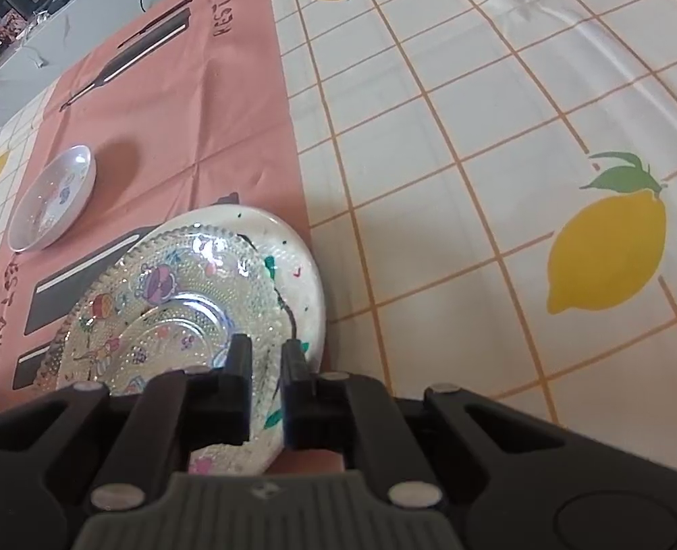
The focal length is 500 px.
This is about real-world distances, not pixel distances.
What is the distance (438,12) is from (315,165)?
114 millimetres

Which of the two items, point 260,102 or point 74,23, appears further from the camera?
point 74,23

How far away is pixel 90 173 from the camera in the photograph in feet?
1.02

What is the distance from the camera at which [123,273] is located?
8.28 inches

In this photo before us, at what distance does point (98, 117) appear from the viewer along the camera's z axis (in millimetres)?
380

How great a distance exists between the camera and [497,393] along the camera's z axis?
147 mm

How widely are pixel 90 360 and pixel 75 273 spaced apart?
0.10 m

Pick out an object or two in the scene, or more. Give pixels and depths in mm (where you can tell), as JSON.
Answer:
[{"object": "glass plate", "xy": [169, 310]}, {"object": "lemon-print cloth", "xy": [513, 114], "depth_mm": 193}, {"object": "white plate", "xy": [300, 276], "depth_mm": 184}]

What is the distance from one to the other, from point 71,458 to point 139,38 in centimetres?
47.6

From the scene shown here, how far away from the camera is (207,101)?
30.4 cm

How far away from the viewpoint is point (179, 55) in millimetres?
364

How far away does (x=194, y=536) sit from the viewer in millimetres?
50

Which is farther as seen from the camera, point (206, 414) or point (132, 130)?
point (132, 130)

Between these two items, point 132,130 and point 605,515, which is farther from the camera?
point 132,130

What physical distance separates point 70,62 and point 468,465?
1.74 m

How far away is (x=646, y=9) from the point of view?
0.18m

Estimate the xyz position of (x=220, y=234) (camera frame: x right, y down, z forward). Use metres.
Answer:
(-0.046, -0.016, 0.196)

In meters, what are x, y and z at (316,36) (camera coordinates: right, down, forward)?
(-0.011, -0.146, 0.286)
